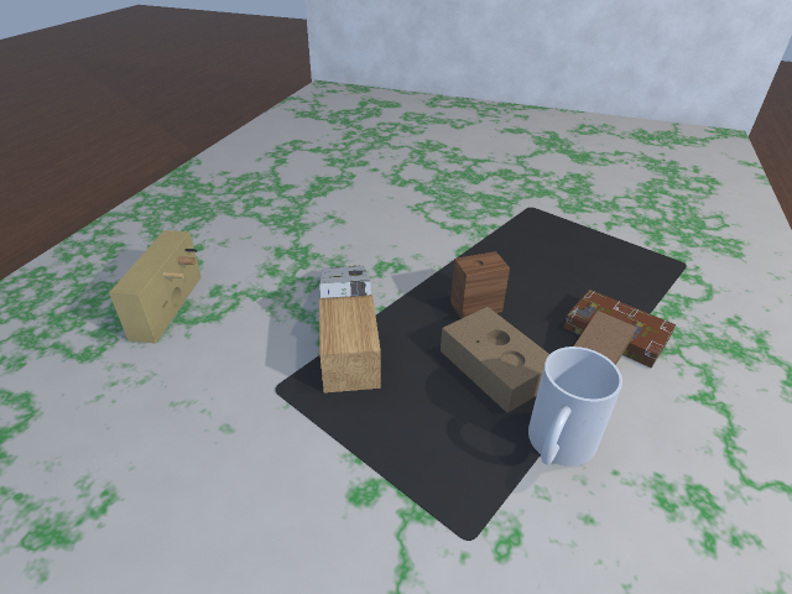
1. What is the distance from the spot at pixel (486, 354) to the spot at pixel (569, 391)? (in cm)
10
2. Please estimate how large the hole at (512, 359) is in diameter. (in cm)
3
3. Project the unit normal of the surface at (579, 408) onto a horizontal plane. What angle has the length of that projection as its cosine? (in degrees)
0
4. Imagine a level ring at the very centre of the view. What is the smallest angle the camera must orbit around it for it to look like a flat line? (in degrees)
38
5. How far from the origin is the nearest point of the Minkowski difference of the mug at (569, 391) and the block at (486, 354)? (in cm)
2
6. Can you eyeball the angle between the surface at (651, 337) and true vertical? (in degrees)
90
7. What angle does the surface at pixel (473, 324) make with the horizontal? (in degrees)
0
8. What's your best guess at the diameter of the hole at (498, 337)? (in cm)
3
